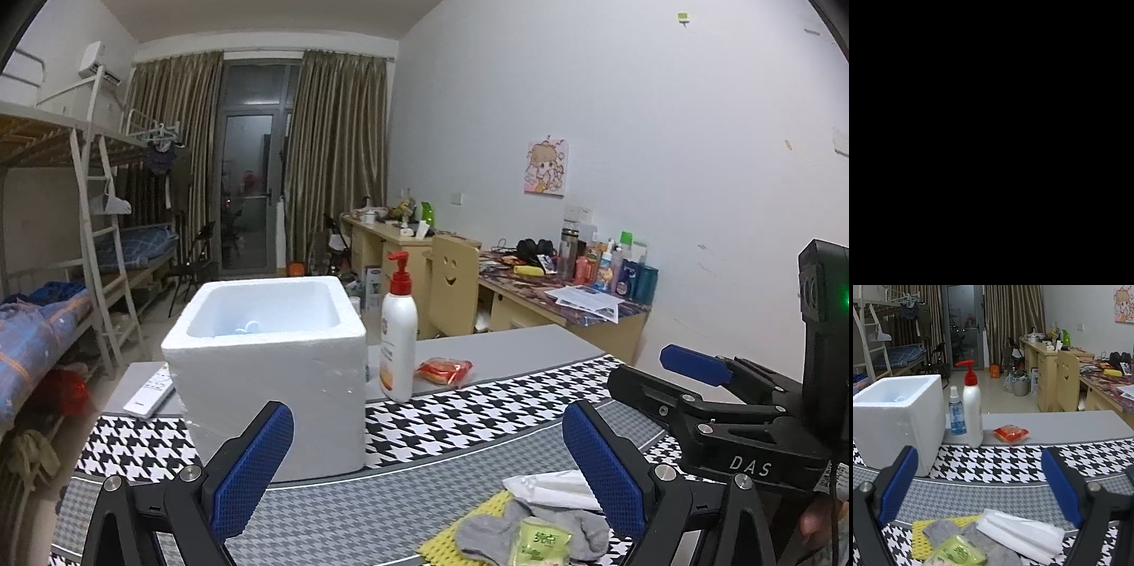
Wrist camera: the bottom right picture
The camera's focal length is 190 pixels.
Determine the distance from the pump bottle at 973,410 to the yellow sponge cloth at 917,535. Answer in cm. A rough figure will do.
It comes to 27 cm.
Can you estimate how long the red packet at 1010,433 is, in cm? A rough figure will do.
About 9 cm.
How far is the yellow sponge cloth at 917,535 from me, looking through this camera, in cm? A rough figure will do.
Approximately 21 cm.
